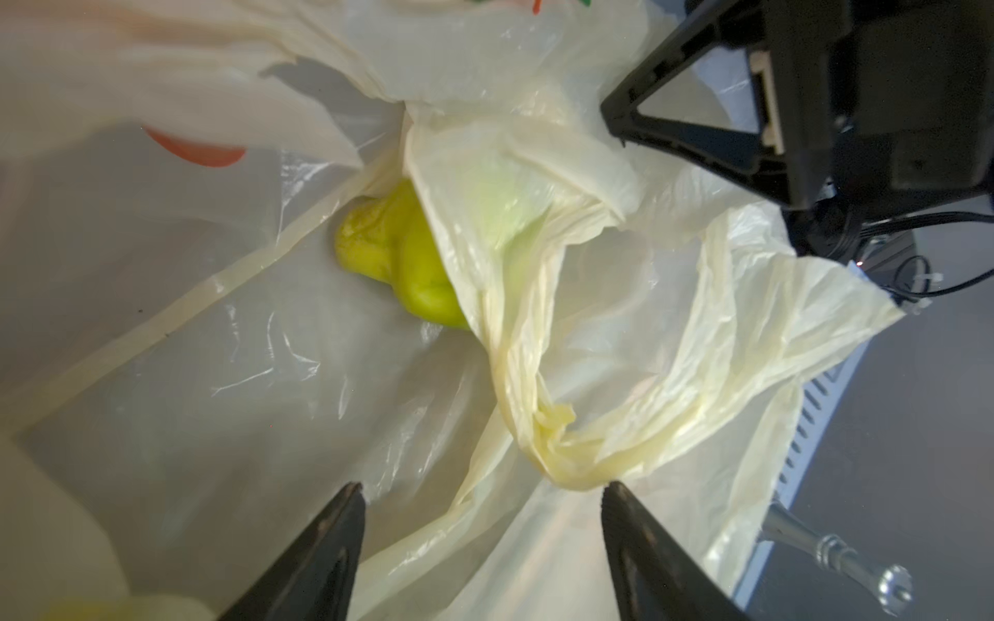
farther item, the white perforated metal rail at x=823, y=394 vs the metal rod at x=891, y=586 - the white perforated metal rail
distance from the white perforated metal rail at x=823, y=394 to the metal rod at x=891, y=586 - 4.9 inches
